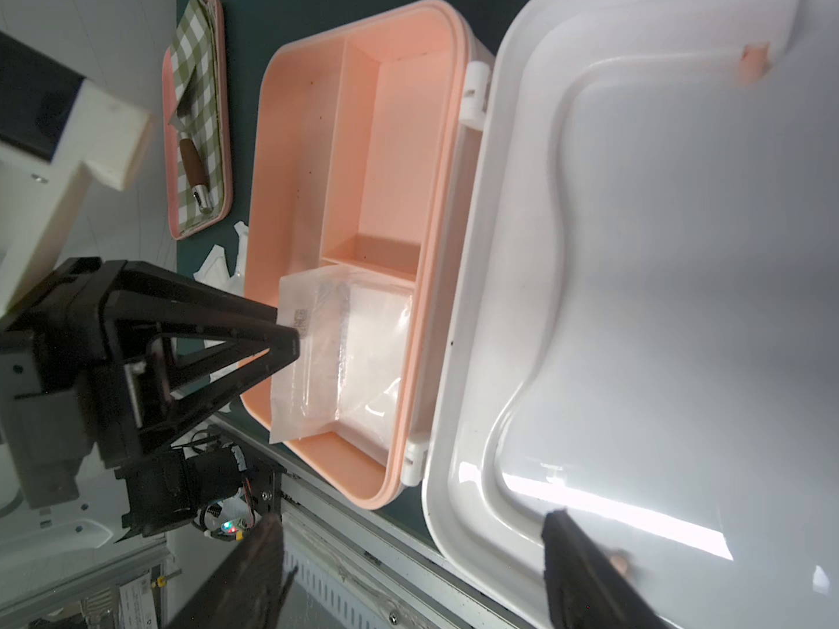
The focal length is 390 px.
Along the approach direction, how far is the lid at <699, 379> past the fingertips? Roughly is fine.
0.05 metres in the pointing direction.

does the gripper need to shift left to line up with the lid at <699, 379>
No.

